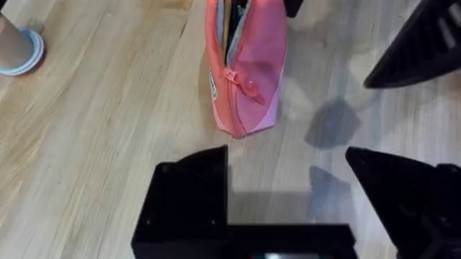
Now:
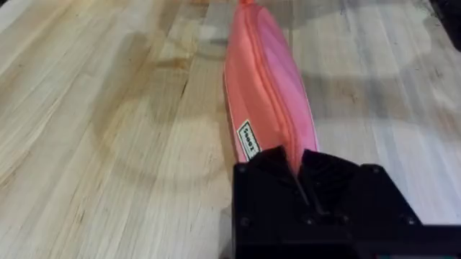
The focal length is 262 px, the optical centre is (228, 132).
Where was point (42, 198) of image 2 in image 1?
[85, 106]
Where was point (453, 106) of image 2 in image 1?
hidden
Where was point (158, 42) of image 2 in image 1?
out of view
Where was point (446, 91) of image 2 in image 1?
hidden
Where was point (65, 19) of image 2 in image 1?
out of view
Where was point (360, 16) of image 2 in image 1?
out of view
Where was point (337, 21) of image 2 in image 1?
out of view
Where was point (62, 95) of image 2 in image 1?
[93, 31]
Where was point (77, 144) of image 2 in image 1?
[105, 70]
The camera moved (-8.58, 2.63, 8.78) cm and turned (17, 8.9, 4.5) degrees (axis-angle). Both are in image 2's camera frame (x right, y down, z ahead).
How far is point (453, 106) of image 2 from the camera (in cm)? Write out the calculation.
In image 1: hidden, so can't triangulate
Estimated depth ≈ 32.9 cm
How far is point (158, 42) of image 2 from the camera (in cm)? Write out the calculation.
In image 1: out of view, so can't triangulate
Estimated depth ≈ 37.3 cm
